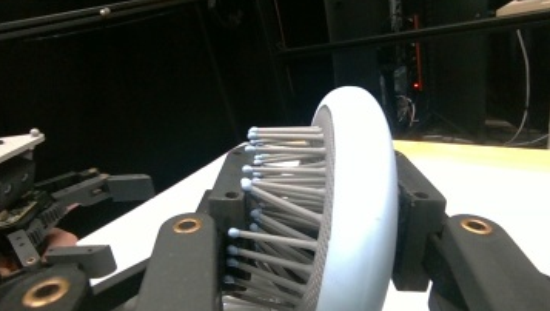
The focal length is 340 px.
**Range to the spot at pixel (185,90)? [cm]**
138.3

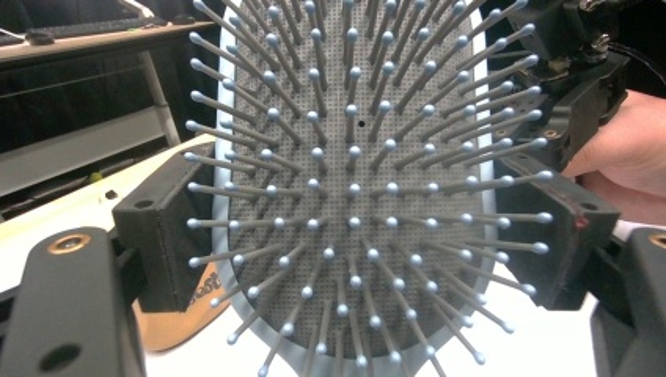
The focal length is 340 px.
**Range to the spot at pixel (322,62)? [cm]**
8.4

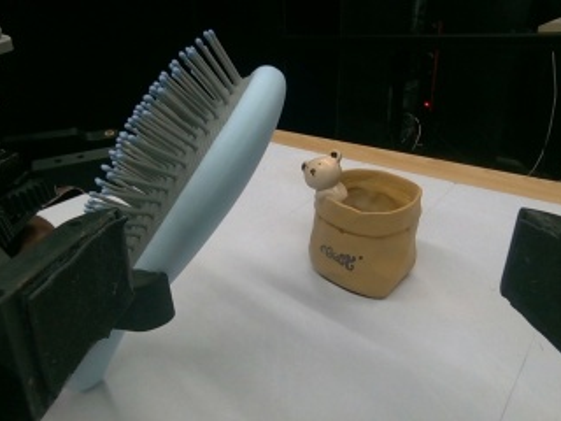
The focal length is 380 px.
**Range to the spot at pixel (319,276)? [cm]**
31.9

